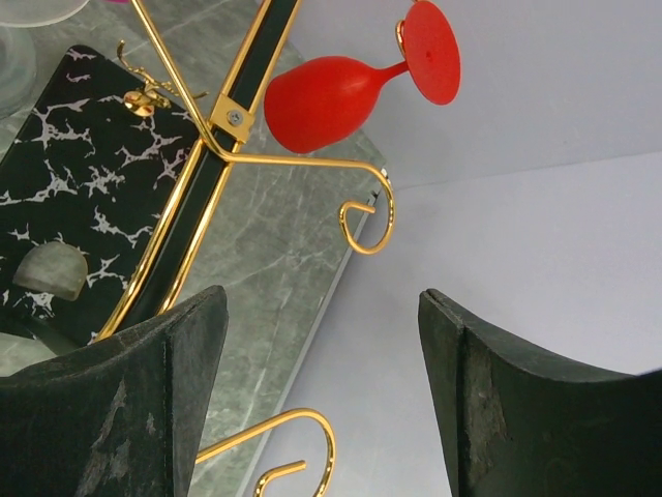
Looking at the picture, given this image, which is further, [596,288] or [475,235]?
[475,235]

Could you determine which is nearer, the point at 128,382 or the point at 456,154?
the point at 128,382

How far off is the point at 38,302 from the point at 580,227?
551 mm

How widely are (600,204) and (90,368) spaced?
52.0 centimetres

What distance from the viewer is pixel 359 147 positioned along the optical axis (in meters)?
0.653

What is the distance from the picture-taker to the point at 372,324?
57.1cm

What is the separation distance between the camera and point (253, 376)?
513 mm

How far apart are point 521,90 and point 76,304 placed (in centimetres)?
52.3

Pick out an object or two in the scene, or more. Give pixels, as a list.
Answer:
- red glass [322,98]

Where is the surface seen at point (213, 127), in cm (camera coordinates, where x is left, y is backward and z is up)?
(5.7, -18.5, 5.4)

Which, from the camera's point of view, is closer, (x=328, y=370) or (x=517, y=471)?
(x=517, y=471)

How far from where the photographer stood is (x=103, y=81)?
1.263 ft

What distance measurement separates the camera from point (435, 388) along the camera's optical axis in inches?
4.90

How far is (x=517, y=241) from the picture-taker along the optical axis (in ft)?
1.648

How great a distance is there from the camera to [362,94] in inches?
13.65

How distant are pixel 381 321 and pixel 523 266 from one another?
19.9 centimetres

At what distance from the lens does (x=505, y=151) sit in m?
0.550

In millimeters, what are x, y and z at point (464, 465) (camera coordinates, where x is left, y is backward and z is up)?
(-30, -97, -53)
